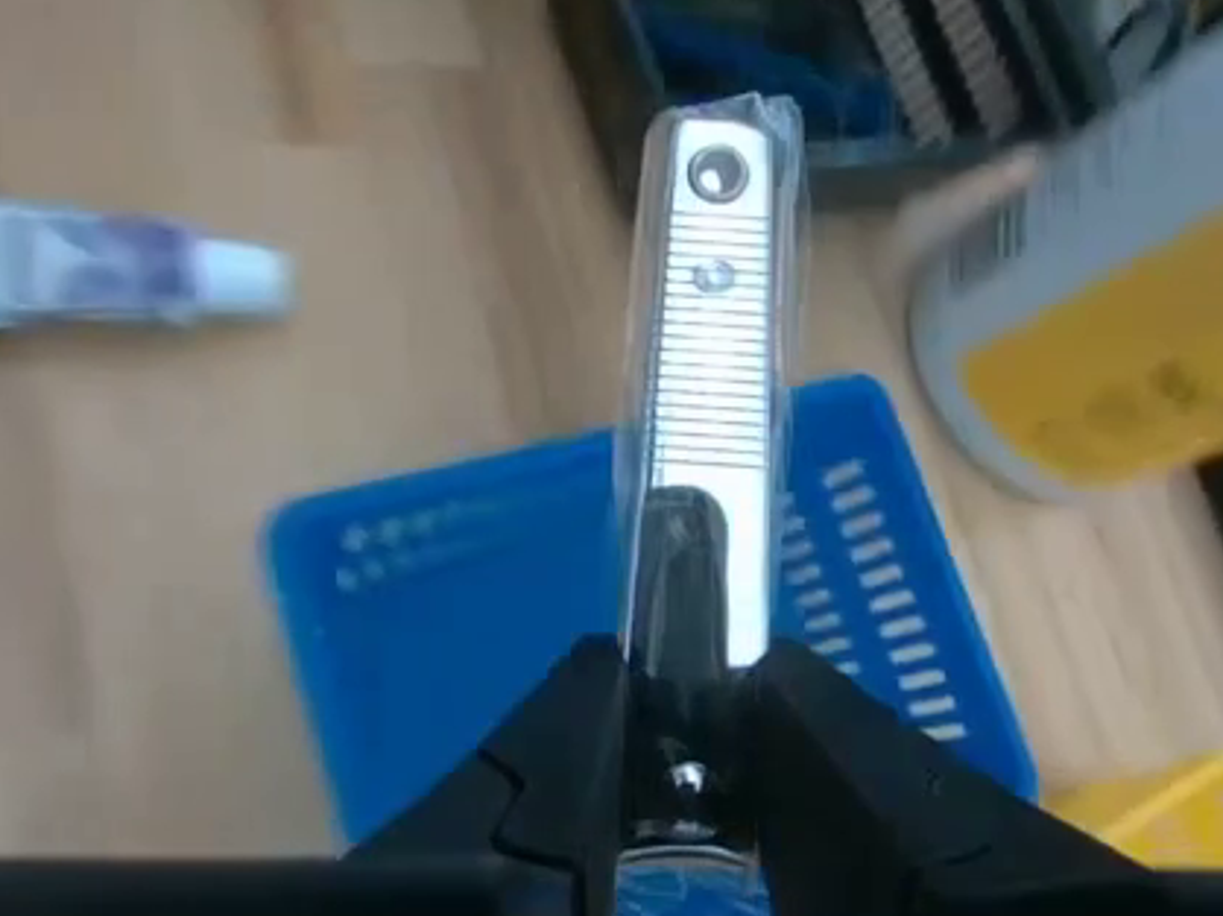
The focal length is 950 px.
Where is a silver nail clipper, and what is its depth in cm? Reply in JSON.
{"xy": [718, 220], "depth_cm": 11.1}
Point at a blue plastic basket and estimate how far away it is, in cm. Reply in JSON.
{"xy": [463, 545], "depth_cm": 22.5}
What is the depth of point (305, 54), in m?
0.26
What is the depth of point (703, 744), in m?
0.10
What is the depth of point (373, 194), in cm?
25.9
